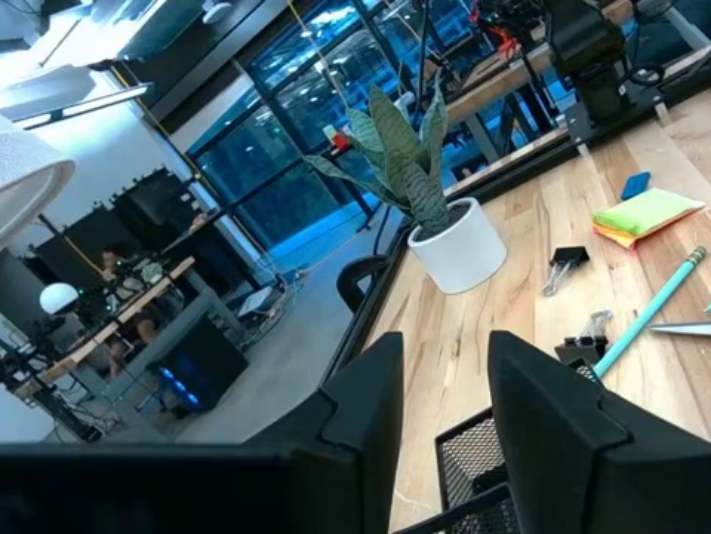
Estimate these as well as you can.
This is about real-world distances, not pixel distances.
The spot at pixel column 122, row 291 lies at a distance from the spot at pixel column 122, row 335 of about 0.40 m.
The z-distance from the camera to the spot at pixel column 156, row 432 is 3.54 m.
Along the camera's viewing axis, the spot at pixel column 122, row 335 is 3.54 m out.
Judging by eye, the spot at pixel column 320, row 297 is 4.06 m from the camera.
